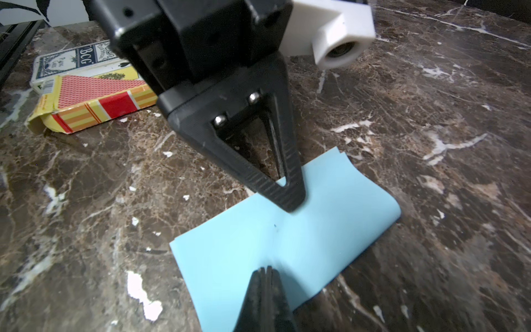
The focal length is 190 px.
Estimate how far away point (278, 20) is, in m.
0.076
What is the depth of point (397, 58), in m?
0.235
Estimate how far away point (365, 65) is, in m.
0.228
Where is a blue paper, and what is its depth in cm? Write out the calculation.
Position in the image: (310, 241)
Edges: (191, 298), (382, 189)
Apparent span = sqrt((382 - 191)^2 + (298 - 189)^2) = 220 px
Real span: about 13.0 cm
Distance from the camera = focal length * real span / apparent span = 190 * 13.0 / 220 = 11.2 cm
